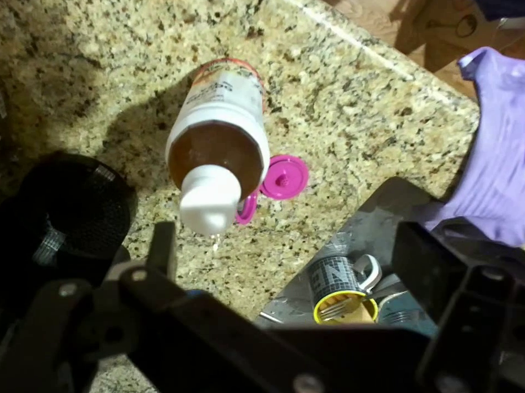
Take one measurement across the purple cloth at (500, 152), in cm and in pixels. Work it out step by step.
True size ~ 18.0 cm
Endpoints: (482, 233), (521, 60)
Size in the image = sqrt((521 - 482)**2 + (233 - 60)**2) = 177 px
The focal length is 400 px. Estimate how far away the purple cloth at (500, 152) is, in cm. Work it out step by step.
Distance = focal length * true size / size in the image = 400 * 18.0 / 177 = 40.7 cm
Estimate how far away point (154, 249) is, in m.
0.135
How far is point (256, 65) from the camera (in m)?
0.366
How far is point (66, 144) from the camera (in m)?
0.427
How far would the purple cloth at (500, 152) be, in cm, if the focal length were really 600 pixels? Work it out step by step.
Distance = focal length * true size / size in the image = 600 * 18.0 / 177 = 61.0 cm
